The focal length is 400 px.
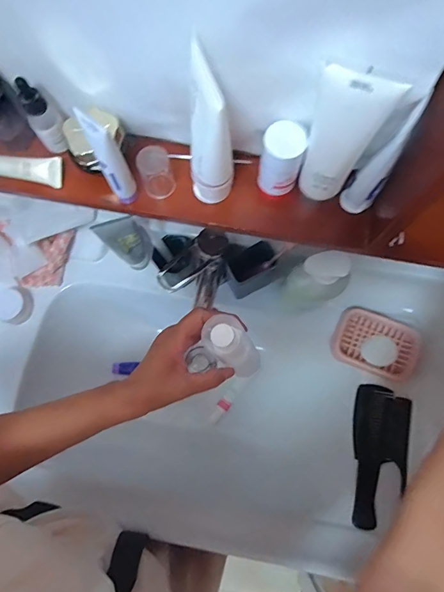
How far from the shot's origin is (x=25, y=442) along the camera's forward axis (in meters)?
0.381

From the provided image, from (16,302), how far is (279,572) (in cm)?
103.0

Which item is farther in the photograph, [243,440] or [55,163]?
[243,440]

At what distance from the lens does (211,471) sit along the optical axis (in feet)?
2.266

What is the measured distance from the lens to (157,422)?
72.2 centimetres

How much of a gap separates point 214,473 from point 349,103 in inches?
24.20

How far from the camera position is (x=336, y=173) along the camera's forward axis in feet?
1.096

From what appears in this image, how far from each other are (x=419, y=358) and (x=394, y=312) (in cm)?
8.0

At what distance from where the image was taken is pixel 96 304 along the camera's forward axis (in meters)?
0.684

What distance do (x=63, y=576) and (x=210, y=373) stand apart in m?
0.200

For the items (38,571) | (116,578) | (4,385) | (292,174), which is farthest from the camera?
(4,385)

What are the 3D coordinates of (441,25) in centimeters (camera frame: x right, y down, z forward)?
(12.9, -15.9, 23.3)

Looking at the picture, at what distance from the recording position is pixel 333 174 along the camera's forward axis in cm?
33.5

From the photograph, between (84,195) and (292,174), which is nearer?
(292,174)

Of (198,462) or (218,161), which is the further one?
(198,462)

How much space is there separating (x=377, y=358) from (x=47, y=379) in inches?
21.37

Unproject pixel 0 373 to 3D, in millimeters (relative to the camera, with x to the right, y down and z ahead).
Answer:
(-361, 126, 647)

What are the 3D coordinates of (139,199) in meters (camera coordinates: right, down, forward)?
(-0.083, -0.097, 0.395)

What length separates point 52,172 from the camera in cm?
39.7

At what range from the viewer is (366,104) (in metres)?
0.268

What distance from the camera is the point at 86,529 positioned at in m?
0.460

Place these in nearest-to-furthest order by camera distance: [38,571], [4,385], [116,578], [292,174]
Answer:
[38,571]
[292,174]
[116,578]
[4,385]

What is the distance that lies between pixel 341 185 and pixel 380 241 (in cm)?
6.3
